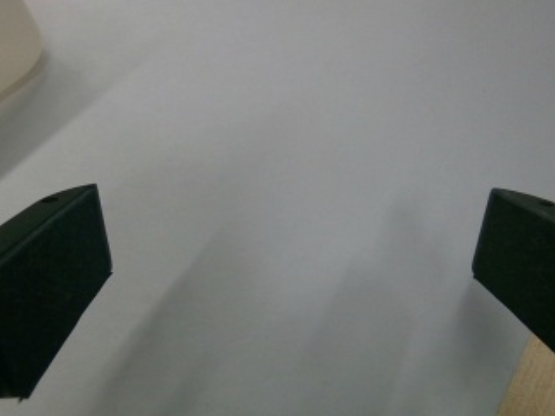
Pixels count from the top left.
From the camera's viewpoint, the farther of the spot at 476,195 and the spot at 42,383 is the spot at 476,195.
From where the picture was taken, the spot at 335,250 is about 12.6 centimetres away.
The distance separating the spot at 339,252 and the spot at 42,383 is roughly 9.8 centimetres.
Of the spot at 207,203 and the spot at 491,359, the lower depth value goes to the spot at 491,359.
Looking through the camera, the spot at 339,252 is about 12.6 centimetres away.
